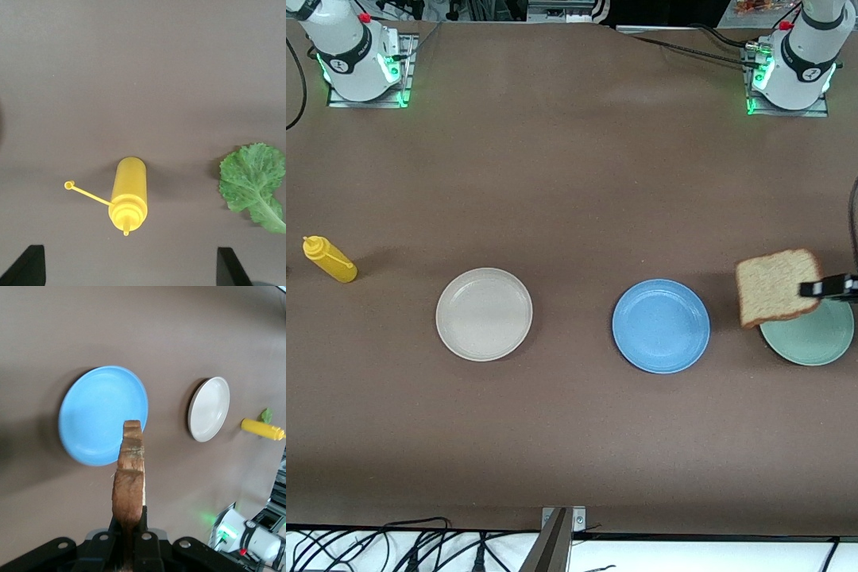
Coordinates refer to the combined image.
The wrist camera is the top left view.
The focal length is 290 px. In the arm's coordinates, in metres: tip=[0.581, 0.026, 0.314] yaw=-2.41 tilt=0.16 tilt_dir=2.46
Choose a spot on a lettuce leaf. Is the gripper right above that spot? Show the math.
Lettuce leaf: pixel (254, 184)
Where the gripper would land: (138, 131)
Error right in the image ≈ 0.184 m
Error up in the image ≈ -0.084 m
Image right, in the arm's axes = (cos(yaw), sin(yaw)) = (cos(-2.41), sin(-2.41)) = (-0.744, -0.668)
Image up, in the arm's axes = (-sin(yaw), cos(yaw)) = (0.668, -0.744)
Move = error right * image right + error up * image up = 0.184 * (-0.744, -0.668) + (-0.084) * (0.668, -0.744) = (-0.193, -0.060) m
New position = tip + move = (0.581, 0.026) + (-0.193, -0.060) = (0.388, -0.034) m
Length of the move = sqrt((-0.193)^2 + (-0.060)^2) = 0.202 m
Lined up (within 0.02 m)? 0.202 >= 0.02, so no
